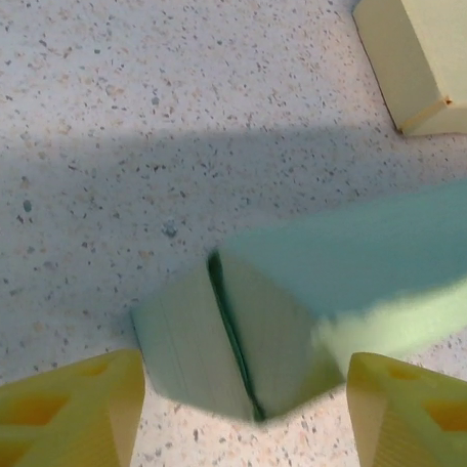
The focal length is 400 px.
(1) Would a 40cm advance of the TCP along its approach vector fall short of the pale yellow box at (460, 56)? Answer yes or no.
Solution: no
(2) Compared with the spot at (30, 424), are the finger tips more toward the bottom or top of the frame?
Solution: top
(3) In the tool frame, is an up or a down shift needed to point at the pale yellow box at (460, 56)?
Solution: up
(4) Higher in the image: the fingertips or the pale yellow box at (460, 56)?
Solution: the pale yellow box at (460, 56)
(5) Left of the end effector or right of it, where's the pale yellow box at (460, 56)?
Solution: right
